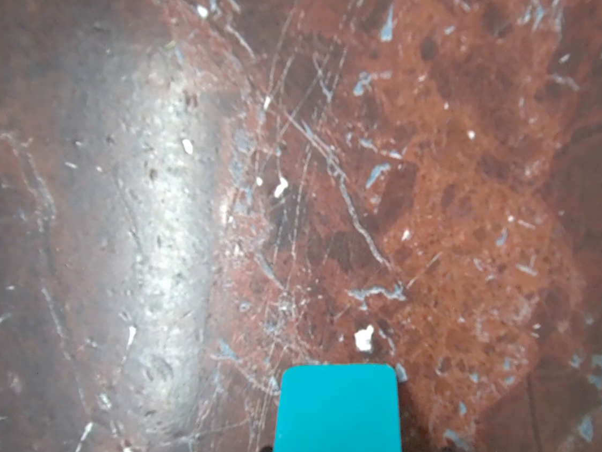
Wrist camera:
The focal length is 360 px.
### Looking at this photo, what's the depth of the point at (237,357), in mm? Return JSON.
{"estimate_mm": 99}

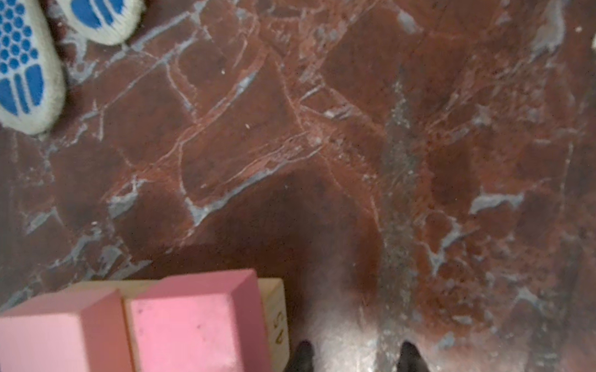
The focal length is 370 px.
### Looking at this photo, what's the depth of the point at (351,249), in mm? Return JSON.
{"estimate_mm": 116}

